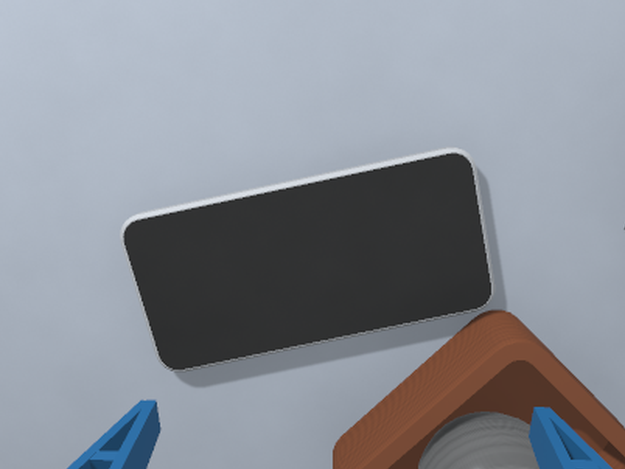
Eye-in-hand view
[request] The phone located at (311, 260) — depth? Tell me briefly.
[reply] It's about 24.2 cm away.
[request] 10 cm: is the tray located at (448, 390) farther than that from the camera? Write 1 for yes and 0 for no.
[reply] 1
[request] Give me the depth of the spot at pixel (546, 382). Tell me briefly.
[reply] Depth: 26.0 cm.
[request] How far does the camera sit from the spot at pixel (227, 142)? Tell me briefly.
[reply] It's 23.8 cm away.
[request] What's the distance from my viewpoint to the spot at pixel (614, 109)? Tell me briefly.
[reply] The depth is 23.1 cm.
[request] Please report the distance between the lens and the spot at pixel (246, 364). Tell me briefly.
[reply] Close to 26.4 cm.
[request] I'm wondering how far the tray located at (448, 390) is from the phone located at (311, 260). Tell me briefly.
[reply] Looks like 7.8 cm.
